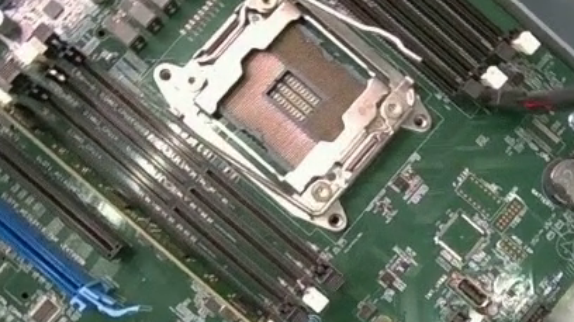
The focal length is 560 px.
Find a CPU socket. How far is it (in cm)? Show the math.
Pixel: (289, 96)
Opposite edges: (224, 27), (374, 156)
Span in pixels = sqrt((374 - 224)^2 + (156 - 27)^2) = 198 px
Real span ≈ 8.3 cm
Distance from the camera = focal length * real span / span in pixels = 560 * 8.3 / 198 = 23.5 cm
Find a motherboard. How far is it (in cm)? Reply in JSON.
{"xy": [217, 180], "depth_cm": 22.9}
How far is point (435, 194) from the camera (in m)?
0.24
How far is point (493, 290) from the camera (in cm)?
23.9
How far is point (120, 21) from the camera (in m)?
0.23
